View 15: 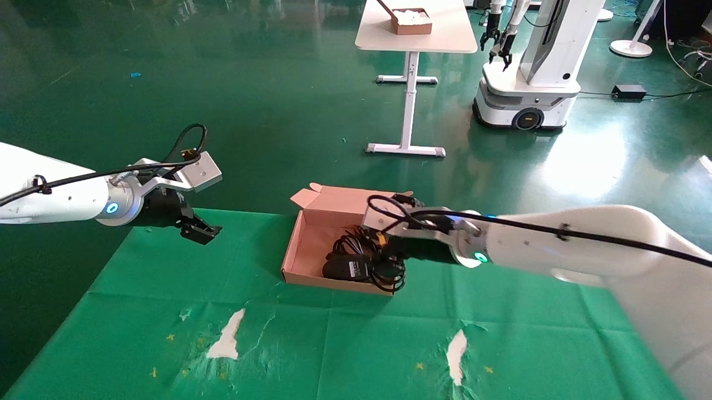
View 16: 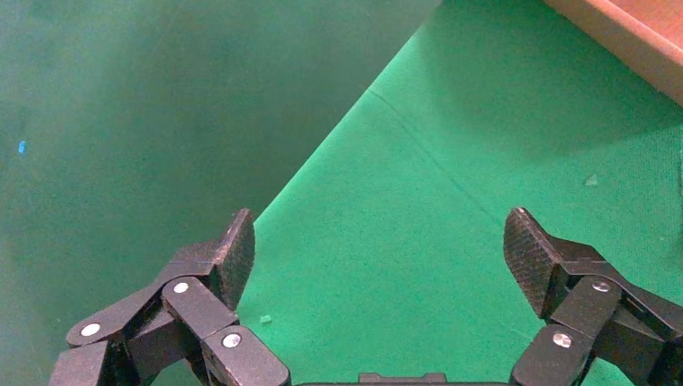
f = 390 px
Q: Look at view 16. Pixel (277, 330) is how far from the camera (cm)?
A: 41.3 centimeters
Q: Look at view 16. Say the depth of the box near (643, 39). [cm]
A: 21.5 centimeters
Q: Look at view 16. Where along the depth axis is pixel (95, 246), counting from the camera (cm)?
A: 59.7 centimeters
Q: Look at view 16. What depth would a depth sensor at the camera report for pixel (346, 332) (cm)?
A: 36.8 centimeters
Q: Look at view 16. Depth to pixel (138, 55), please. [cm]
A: 54.9 centimeters
